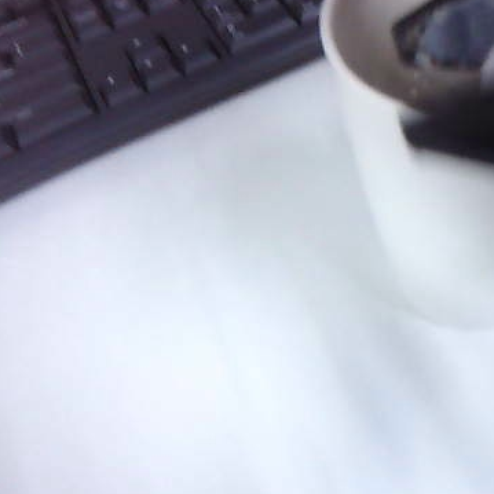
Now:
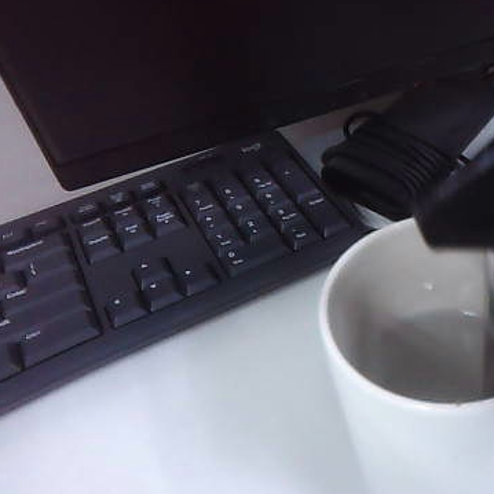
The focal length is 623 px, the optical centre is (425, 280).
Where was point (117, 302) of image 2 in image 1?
[111, 81]
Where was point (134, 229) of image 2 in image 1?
[124, 3]
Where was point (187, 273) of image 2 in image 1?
[185, 49]
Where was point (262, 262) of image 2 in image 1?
[266, 36]
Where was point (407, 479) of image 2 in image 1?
[429, 234]
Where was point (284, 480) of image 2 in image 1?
[300, 263]
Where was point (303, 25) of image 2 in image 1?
out of view
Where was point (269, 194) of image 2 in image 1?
out of view
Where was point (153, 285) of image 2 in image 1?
[149, 63]
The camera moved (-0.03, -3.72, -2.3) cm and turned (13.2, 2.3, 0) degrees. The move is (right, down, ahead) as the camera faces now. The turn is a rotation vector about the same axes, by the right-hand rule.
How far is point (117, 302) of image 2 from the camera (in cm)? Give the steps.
In image 1: (111, 81)
Lens distortion: small
With the camera's turn undone = (111, 81) rotated by (-13.2, -2.3, 0) degrees = (94, 228)
Parallax in y = 228 - 302 = -74 px
Pixels from centre = 228 - 280 = -52 px
Depth = (focal length * move down - pixels from centre * move ahead) / parallax = (623 * (-3.72) - (-52) * (-2.3)) / (-74) = (-2317.56 - 119.6) / (-74) = -2437.16 / (-74) = 32.9 cm
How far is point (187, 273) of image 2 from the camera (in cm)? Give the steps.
In image 1: (185, 49)
Lens distortion: small
With the camera's turn undone = (185, 49) rotated by (-13.2, -2.3, 0) degrees = (170, 200)
Parallax in y = 200 - 273 = -73 px
Pixels from centre = 200 - 280 = -80 px
Depth = (focal length * move down - pixels from centre * move ahead) / parallax = (623 * (-3.72) - (-80) * (-2.3)) / (-73) = (-2317.56 - 184) / (-73) = -2501.56 / (-73) = 34.3 cm
